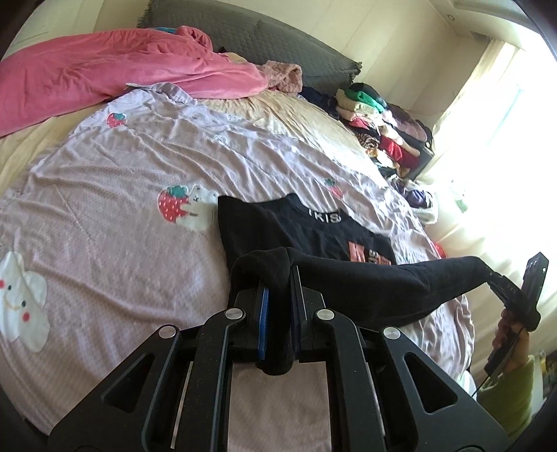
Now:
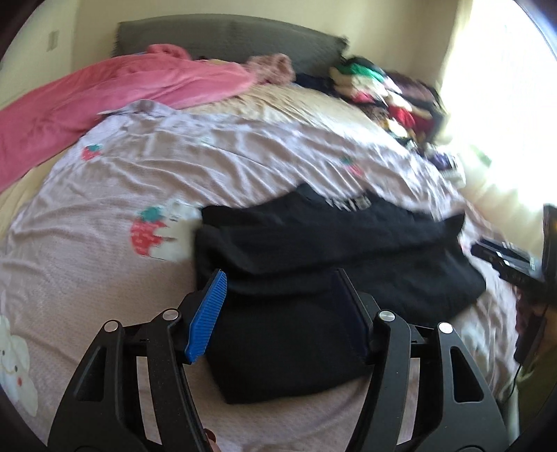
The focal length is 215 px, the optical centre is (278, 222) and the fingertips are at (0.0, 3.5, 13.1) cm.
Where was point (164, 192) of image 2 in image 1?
[187, 176]
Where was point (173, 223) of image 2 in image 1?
[194, 202]
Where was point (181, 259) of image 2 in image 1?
[202, 231]
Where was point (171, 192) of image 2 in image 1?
[193, 177]
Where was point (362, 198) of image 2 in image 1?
[335, 214]
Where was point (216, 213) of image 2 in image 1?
[232, 202]
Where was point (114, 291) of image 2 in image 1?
[143, 244]
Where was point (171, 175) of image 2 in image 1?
[193, 162]
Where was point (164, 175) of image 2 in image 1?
[188, 161]
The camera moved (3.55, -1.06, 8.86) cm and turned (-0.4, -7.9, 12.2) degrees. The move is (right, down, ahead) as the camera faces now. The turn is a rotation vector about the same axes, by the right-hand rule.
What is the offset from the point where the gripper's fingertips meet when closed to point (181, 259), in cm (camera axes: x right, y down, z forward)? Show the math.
In image 1: (202, 231)
Lens distortion: small
Corrected for the turn = (202, 231) rotated by (0.4, 7.9, -12.2) degrees = (237, 241)
Shift in x = 237 - 181 = 56 px
Pixels from centre = 237 - 278 = -41 px
Depth = (focal length · move right - pixels from centre · move ahead) / shift = (215 · 3.55 - (-41) · 8.86) / 56 = (763.25 - (-363.26)) / 56 = 1126.51 / 56 = 20.1 cm
Right of the camera ≈ -9.9 cm
Down from the camera ≈ 3.9 cm
Offset = (right, down, depth) - fingertips = (-9.9, 3.9, 20.1) - (0.0, 3.5, 13.1) = (-9.9, 0.4, 7.0) cm
Would closing now pinch that exact spot? no
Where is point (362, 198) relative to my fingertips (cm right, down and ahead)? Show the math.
In image 1: (335, 214)
Lens distortion: small
Corrected for the turn = (335, 214) rotated by (0.4, 7.9, -12.2) degrees = (365, 196)
Shift in x = 365 - 362 = 3 px, too small to triangulate
Estimated depth ≈ 33.2 cm
Right of the camera ≈ 13.7 cm
Down from the camera ≈ -3.9 cm
Offset = (right, down, depth) - fingertips = (13.7, -3.9, 33.2) - (0.0, 3.5, 13.1) = (13.7, -7.4, 20.1) cm
Would closing now pinch that exact spot? no
